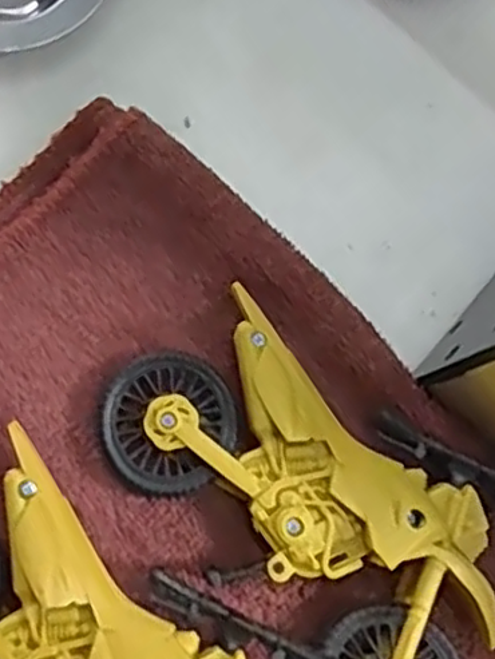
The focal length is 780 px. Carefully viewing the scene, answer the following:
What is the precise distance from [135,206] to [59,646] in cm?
12.0

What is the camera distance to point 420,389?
22.5 cm

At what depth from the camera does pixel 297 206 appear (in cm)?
25.8

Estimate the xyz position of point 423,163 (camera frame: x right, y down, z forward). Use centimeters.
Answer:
(5.7, -5.4, 25.5)

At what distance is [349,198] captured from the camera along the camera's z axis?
25.7 centimetres

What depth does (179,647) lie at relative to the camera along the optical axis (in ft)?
0.669

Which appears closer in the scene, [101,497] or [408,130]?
[101,497]

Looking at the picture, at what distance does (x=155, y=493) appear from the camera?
0.710 ft

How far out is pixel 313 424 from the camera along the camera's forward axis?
0.216 m

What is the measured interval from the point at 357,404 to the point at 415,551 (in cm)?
4.1

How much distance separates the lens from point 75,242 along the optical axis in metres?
0.232

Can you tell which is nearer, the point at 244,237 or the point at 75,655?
the point at 75,655

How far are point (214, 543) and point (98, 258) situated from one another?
0.087m

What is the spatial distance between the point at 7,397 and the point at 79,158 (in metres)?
0.074

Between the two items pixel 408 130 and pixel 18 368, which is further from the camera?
pixel 408 130

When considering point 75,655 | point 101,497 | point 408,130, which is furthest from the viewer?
point 408,130

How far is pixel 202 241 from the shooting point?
0.770 feet

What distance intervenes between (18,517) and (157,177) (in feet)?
0.340

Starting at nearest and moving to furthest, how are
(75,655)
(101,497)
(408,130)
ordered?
(75,655) < (101,497) < (408,130)

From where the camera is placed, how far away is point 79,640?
0.657 ft

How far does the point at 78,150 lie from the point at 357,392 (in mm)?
109

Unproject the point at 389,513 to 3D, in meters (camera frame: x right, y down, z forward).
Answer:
(0.035, 0.046, 0.211)

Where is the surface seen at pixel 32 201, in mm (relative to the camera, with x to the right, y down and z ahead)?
(-65, -38, 228)
